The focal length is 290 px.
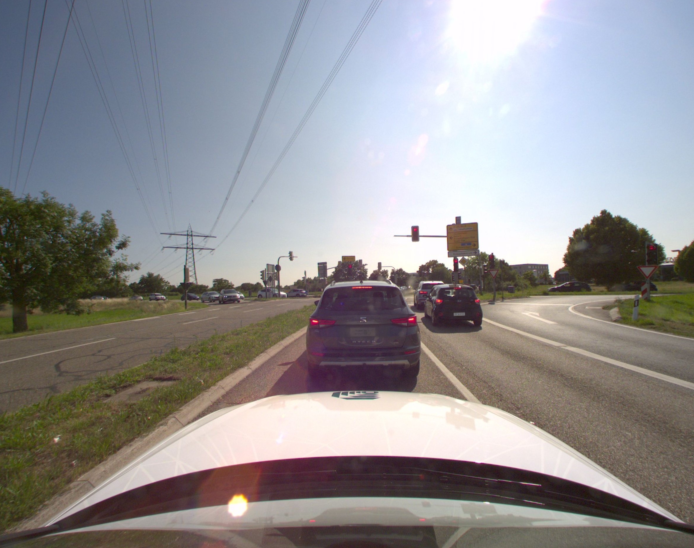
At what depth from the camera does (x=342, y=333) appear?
4.08 metres

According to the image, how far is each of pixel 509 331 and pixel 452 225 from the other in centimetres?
1728

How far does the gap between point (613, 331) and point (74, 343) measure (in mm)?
15552

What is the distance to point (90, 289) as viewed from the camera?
1605cm

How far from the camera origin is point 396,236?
25.7 m

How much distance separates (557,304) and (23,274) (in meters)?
26.9

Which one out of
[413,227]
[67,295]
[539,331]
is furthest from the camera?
[413,227]

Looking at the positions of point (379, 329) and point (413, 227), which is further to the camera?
point (413, 227)

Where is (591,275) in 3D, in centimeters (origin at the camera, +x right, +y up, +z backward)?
(3266, -27, -3764)

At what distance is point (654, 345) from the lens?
6.46 metres

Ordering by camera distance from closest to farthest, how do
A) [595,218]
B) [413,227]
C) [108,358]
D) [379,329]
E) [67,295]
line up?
[379,329] → [108,358] → [67,295] → [413,227] → [595,218]

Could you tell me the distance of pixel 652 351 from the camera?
19.4 feet

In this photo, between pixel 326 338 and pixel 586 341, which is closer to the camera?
pixel 326 338

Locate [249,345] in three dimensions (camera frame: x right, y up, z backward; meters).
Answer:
(-2.18, -1.59, -6.41)

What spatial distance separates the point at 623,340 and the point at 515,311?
7177mm

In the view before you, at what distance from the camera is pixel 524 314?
12767mm

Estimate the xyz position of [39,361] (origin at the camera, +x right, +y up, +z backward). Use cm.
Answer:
(-639, -180, -599)

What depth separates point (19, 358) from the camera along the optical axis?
633cm

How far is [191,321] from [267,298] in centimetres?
1999

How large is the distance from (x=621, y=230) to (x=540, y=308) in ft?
105

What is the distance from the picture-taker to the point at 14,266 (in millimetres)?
12262

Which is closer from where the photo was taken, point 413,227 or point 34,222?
point 34,222

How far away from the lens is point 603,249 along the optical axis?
34.9 m
